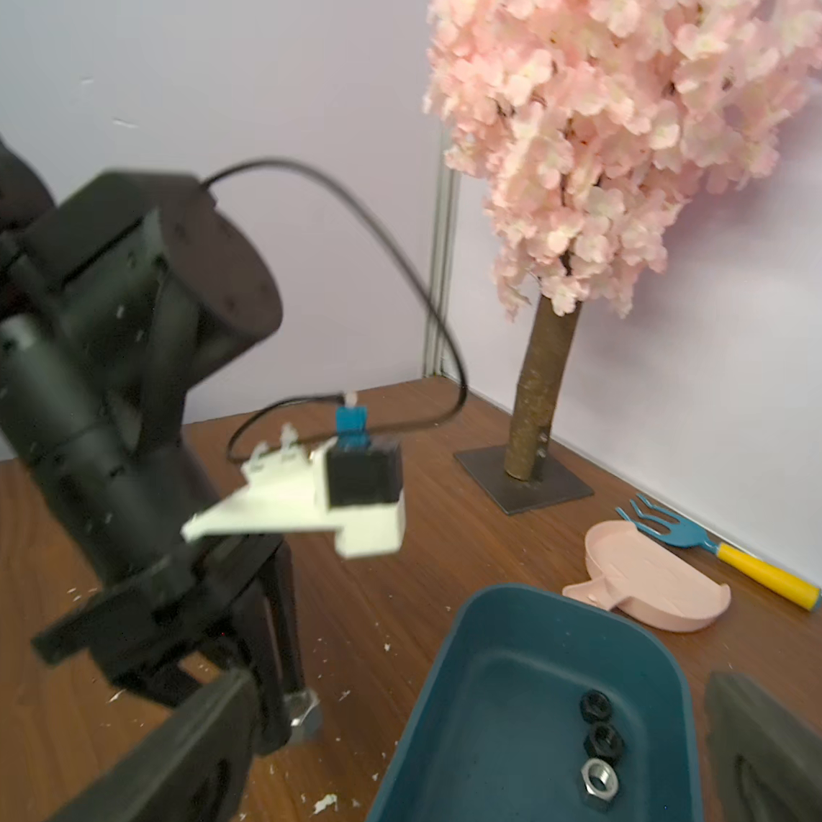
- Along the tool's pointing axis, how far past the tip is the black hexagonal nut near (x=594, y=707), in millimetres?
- around 190 mm
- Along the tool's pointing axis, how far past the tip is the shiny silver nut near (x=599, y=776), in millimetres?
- around 141 mm
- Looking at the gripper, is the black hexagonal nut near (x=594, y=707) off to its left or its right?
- right
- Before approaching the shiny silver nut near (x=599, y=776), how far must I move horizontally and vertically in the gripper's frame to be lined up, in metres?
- right 0.089 m / down 0.266 m
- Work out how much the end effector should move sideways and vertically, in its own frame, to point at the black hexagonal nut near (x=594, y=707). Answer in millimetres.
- right 97 mm / down 267 mm
